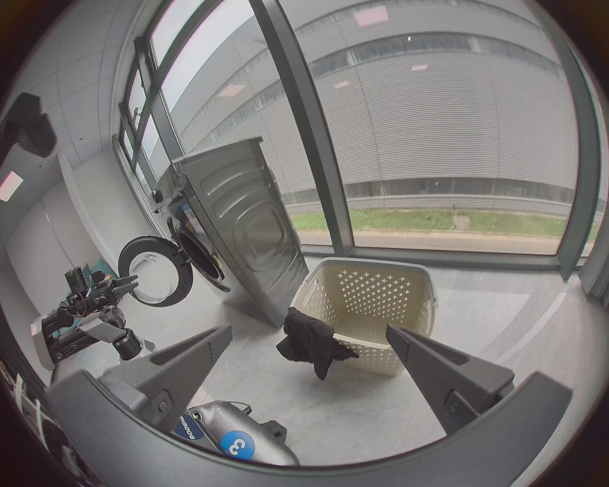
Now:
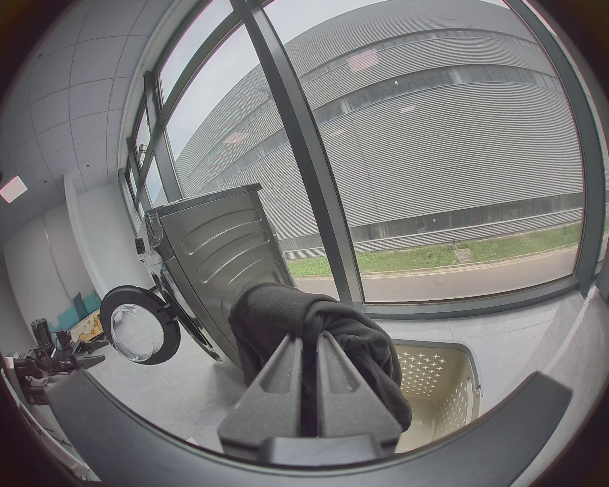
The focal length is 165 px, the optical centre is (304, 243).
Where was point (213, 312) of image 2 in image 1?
[228, 243]
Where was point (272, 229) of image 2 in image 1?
[273, 176]
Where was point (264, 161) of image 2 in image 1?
[264, 114]
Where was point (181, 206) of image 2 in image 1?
[198, 157]
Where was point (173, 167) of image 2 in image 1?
[171, 125]
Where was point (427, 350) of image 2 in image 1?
[395, 272]
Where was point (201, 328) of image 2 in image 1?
[217, 260]
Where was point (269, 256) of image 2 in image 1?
[270, 198]
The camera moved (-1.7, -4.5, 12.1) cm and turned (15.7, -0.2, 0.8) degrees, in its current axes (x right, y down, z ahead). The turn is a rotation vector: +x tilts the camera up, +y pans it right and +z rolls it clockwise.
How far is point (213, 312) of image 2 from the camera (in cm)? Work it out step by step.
Same point in image 1: (228, 243)
Lens distortion: too large to triangulate
Depth by eye ≈ 38.7 cm
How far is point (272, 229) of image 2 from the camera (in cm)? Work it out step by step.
Same point in image 1: (273, 176)
Lens distortion: small
Without the rotation = (273, 176) rotated by (-15.7, 0.2, -0.8) degrees = (275, 225)
Disparity in y = 225 - 229 = -4 px, too small to triangulate
Depth by eye ≈ 63.4 cm
